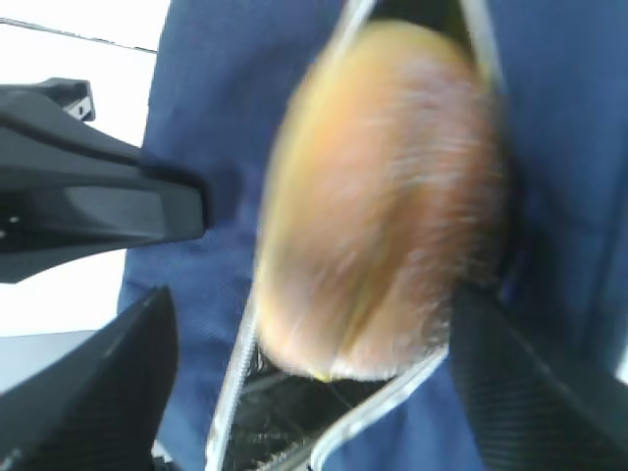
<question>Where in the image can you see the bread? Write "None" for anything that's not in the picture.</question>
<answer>(383, 196)</answer>
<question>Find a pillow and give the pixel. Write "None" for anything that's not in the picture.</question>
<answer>None</answer>
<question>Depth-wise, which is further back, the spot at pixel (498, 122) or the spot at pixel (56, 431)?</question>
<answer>The spot at pixel (498, 122)</answer>
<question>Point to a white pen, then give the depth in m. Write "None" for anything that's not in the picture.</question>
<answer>None</answer>
